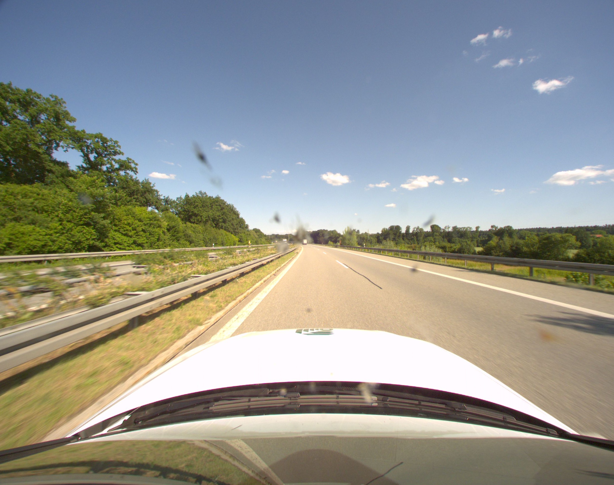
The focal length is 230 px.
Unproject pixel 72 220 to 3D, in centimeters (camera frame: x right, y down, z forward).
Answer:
(-1811, -153, 1738)

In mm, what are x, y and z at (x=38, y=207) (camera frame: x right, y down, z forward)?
(-19629, -2400, 16510)

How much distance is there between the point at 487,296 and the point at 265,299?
5.94 metres

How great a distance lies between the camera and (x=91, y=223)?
1855 centimetres

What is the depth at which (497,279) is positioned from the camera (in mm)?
8627

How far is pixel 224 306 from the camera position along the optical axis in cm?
528

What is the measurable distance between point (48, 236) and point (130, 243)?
6929 mm

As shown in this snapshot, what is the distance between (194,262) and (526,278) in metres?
11.8

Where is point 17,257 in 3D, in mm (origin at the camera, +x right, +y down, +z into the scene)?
(-15631, 833, 12209)

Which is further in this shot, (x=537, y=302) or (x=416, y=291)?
(x=416, y=291)

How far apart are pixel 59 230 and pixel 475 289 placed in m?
24.7

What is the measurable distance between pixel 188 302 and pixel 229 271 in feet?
6.78

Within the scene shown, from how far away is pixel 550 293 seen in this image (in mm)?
6296

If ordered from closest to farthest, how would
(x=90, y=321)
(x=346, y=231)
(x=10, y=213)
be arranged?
(x=90, y=321), (x=10, y=213), (x=346, y=231)

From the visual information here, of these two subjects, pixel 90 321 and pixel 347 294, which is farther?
pixel 347 294

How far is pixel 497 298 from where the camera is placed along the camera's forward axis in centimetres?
589

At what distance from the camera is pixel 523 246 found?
65.3 metres

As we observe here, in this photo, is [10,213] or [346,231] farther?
[346,231]

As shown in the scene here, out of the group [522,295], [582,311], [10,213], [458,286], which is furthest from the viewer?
[10,213]

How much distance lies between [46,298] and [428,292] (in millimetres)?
7846

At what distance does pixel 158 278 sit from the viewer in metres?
4.66

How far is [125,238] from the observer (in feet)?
72.6

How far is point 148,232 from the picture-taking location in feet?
83.3
